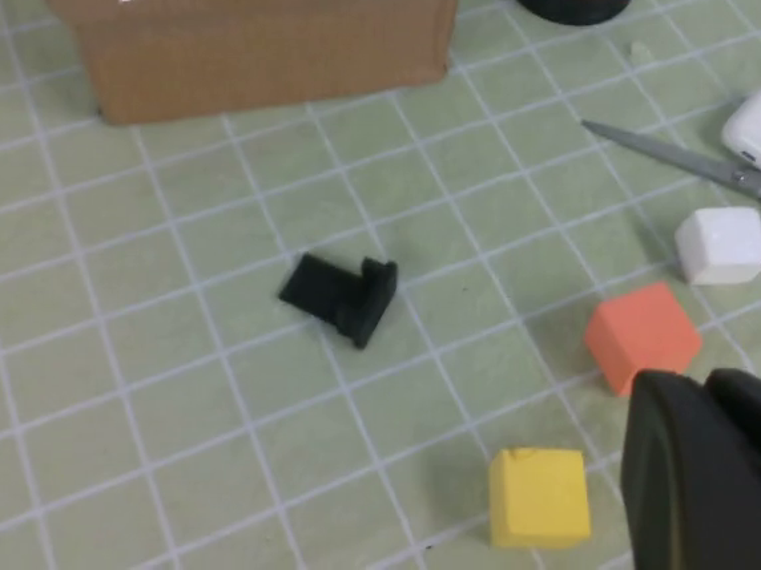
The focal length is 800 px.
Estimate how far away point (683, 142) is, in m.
0.472
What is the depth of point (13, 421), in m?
0.377
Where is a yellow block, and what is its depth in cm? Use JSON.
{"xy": [540, 496], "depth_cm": 33.8}
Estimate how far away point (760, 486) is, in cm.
7.8
